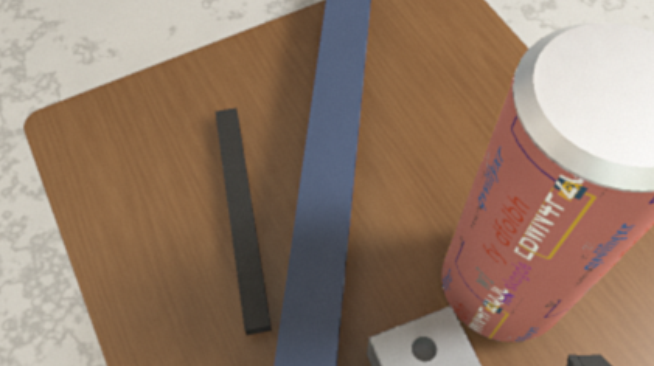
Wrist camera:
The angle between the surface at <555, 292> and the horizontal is 90 degrees.
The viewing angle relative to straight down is 30 degrees.
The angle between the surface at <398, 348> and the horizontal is 0 degrees.
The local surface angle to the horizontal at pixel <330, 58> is 0 degrees.
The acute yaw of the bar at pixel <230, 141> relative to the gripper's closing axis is 80 degrees.
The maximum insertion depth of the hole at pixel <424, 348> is 1 cm.
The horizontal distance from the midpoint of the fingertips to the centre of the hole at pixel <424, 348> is 5 cm.
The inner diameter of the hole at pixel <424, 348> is 1 cm.
